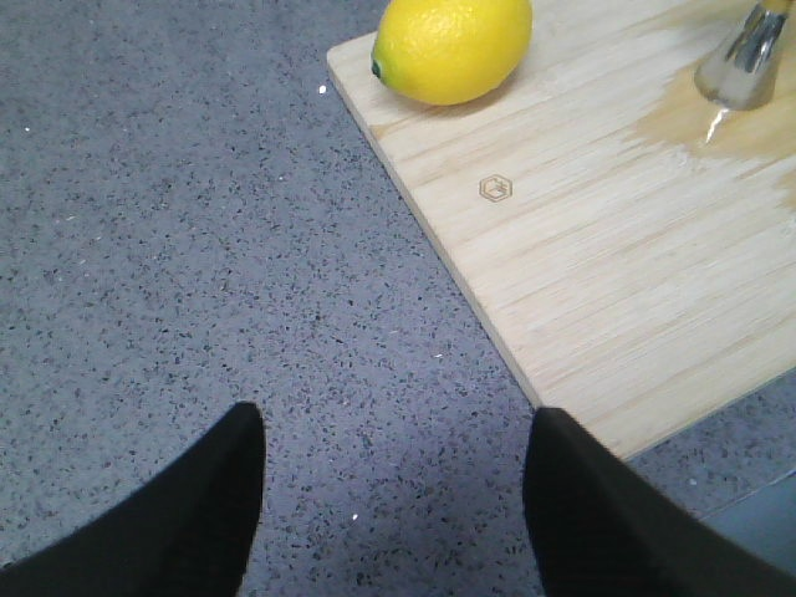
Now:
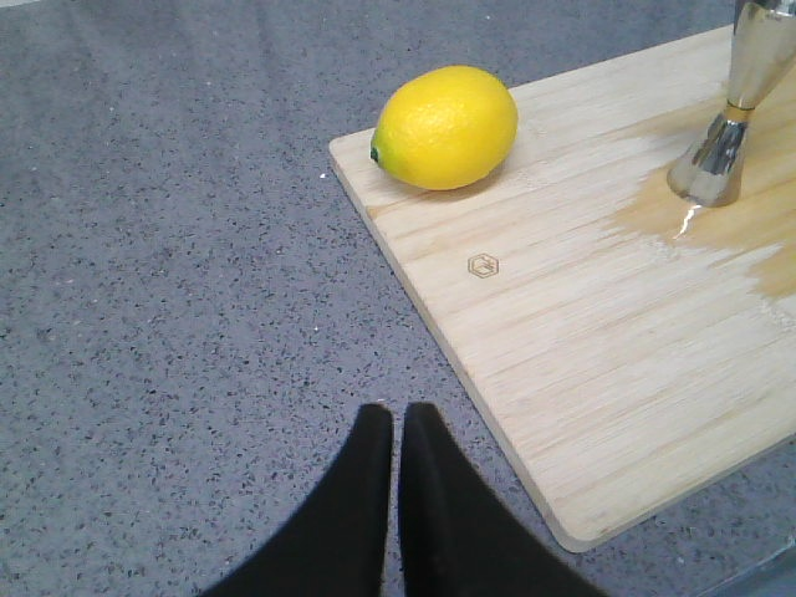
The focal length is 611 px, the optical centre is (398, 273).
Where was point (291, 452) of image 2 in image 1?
[307, 386]
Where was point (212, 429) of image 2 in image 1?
[227, 367]
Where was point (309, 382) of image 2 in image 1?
[320, 316]
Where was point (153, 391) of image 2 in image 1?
[166, 330]
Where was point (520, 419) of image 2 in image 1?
[534, 350]
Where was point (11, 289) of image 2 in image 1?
[12, 229]
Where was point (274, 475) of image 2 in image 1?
[291, 410]
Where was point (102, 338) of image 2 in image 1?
[109, 278]
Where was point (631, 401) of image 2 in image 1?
[648, 327]
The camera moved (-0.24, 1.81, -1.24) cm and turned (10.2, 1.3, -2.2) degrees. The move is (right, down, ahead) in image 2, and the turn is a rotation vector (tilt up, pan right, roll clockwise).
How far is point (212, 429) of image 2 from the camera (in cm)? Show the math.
Match in image 1: (227, 367)
Lens distortion: small
With the camera's turn undone = (227, 367) rotated by (-10.2, -1.3, 2.2) degrees = (198, 476)
Shift in y = 476 − 429 = 47 px
Pixels from centre = 476 − 273 = 203 px
Depth = (focal length × move down − pixels from centre × move ahead) / shift = (611 × 1.81 − 203 × (-1.24)) / 47 = (1105.91 − (-251.72)) / 47 = 1357.63 / 47 = 28.9 cm
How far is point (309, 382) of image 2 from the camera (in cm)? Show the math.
Match in image 1: (320, 316)
Lens distortion: small
With the camera's turn undone = (320, 316) rotated by (-10.2, -1.3, 2.2) degrees = (300, 425)
Shift in y = 425 − 382 = 43 px
Pixels from centre = 425 − 273 = 152 px
Depth = (focal length × move down − pixels from centre × move ahead) / shift = (611 × 1.81 − 152 × (-1.24)) / 43 = (1105.91 − (-188.48)) / 43 = 1294.39 / 43 = 30.1 cm
